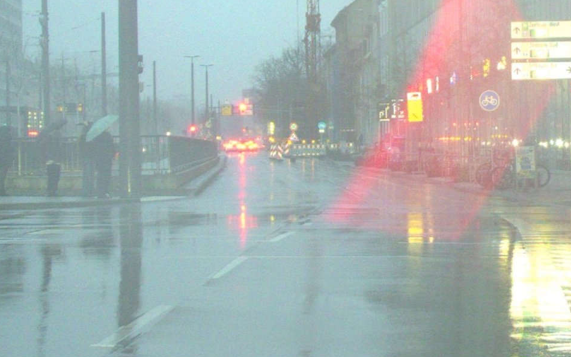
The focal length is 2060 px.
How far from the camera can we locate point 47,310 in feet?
131

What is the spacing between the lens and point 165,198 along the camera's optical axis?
44.4 metres

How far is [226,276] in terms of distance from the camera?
759 inches

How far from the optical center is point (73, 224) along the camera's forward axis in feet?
131

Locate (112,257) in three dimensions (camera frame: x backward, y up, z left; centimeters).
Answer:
(-4475, -170, 375)

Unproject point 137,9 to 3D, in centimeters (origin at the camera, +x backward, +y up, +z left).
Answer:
(-4577, 372, 326)

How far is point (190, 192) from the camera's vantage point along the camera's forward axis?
50.1 meters

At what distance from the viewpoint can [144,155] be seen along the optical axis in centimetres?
4589

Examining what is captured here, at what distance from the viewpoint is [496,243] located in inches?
2419

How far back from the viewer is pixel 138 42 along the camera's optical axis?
45.8 m

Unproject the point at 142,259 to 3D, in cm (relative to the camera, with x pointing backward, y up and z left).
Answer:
(-4567, -177, 315)

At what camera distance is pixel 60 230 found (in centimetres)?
3989
